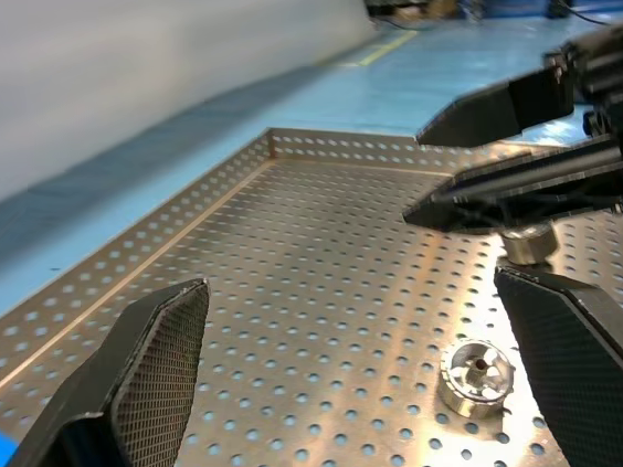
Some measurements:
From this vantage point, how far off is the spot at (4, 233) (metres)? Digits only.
0.432
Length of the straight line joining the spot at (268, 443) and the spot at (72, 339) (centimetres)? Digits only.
16.7
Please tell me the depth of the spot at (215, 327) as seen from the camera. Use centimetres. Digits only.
29.6
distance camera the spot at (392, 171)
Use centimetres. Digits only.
45.8
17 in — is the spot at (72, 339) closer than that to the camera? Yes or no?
Yes
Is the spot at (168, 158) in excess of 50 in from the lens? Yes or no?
No
